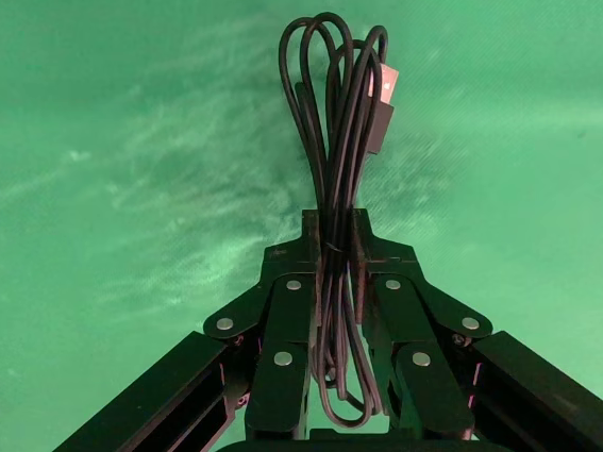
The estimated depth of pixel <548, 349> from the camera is 25.0 cm.
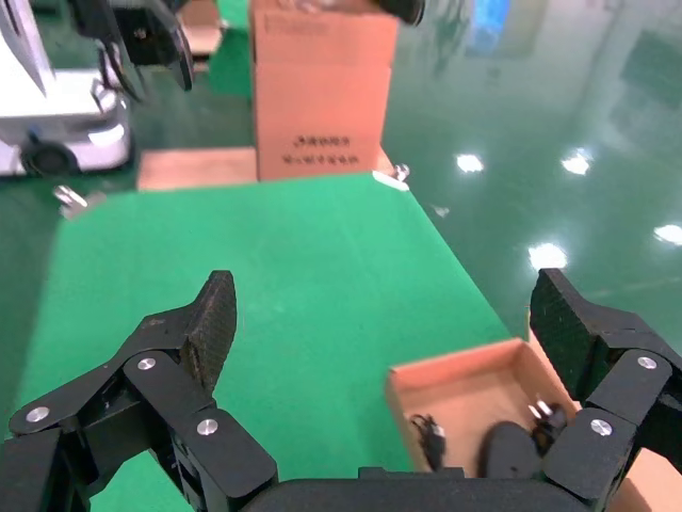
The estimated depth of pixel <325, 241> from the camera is 68.0 cm.
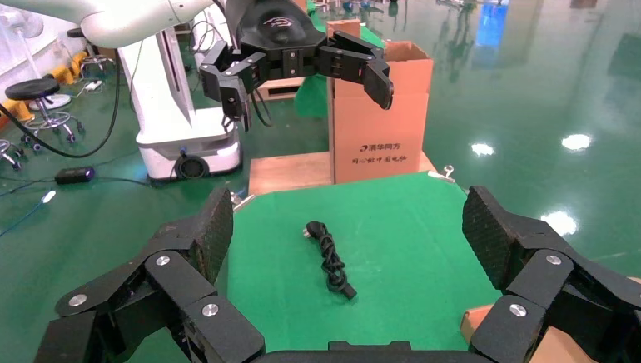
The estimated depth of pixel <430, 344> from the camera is 55.4 cm.
